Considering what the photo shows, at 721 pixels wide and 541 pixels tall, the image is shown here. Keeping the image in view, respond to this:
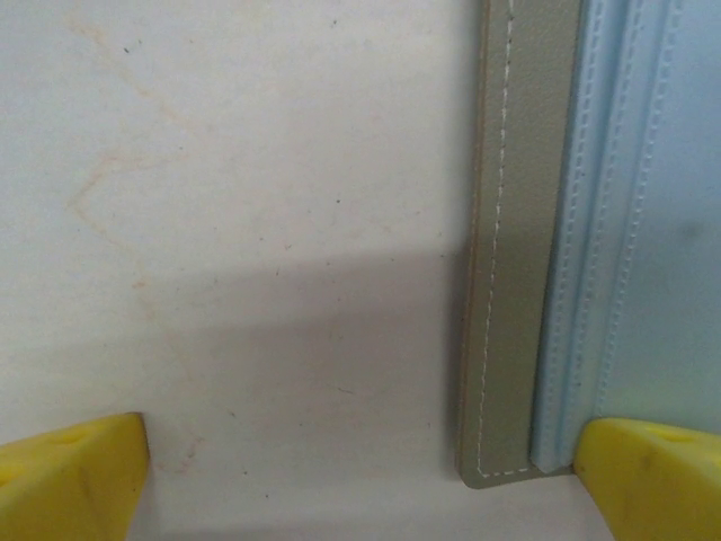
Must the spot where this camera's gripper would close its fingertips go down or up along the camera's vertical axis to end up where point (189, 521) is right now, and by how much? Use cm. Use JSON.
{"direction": "down", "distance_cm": 2.3}

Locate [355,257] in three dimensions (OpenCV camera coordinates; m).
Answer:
(-0.001, -0.002, 0.081)

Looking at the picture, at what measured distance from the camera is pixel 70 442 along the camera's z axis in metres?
0.078

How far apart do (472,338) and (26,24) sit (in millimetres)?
91

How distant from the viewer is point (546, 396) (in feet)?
0.281

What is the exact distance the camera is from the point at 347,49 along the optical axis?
7.0 centimetres

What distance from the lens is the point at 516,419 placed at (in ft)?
0.289

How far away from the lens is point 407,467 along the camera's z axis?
0.314ft

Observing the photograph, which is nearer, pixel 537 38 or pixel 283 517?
pixel 537 38

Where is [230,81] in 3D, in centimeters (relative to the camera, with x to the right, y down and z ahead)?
(-2.1, -3.1, 7.2)

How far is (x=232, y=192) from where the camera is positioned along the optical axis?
0.078m

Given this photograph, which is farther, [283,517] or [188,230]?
[283,517]

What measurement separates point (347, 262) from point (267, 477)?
0.173 ft

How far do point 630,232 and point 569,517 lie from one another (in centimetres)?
6.8

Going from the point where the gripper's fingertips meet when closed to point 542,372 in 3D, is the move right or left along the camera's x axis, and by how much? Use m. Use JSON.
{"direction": "right", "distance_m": 0.033}

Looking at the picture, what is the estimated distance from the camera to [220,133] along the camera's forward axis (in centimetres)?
7.5

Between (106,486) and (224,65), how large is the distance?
0.077m

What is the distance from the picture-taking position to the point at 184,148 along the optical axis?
75mm

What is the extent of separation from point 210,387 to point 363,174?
0.173ft

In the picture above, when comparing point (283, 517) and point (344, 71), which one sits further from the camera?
point (283, 517)

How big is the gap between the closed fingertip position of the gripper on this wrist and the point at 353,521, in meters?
0.024

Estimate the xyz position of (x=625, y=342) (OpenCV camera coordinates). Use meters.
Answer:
(0.049, 0.013, 0.082)

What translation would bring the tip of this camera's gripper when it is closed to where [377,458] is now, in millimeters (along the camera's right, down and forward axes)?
(2, 6, 2)

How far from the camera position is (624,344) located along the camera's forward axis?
82 mm
